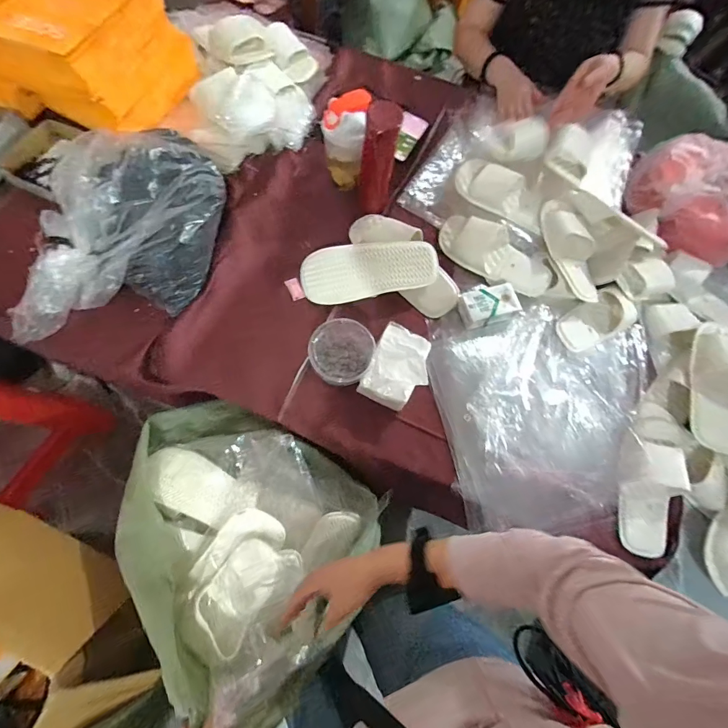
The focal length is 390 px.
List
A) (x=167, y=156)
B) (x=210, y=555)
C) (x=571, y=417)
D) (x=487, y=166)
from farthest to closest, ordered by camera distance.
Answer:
(x=487, y=166), (x=571, y=417), (x=167, y=156), (x=210, y=555)

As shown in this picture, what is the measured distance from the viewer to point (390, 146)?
26.69 inches

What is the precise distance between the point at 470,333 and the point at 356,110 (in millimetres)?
455

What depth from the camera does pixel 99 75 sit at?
72.8cm

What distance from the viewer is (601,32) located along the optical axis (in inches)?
34.22

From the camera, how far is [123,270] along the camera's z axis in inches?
25.57

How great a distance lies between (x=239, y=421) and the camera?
75.5 cm

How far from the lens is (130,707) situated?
23.66 inches

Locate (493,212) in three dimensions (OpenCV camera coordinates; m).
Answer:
(0.269, -0.314, 0.801)

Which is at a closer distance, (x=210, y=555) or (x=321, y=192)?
(x=210, y=555)

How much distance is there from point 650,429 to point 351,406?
54.0 cm

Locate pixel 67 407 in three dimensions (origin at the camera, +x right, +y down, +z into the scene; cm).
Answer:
(-84.5, 12.5, 110.3)

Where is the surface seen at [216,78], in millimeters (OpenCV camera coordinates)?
(-317, -614, 832)

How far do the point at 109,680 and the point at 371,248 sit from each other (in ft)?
2.70

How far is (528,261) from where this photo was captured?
776 mm

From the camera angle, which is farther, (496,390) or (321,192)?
(321,192)

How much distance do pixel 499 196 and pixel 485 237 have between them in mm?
95

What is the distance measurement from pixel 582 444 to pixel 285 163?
0.82 metres

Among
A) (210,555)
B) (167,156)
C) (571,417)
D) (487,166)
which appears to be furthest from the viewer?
(487,166)

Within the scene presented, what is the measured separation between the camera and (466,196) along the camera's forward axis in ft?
2.66

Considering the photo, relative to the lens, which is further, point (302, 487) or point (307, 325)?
point (307, 325)

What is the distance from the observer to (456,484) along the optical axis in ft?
2.19

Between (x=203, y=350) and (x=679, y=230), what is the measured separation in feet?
3.27
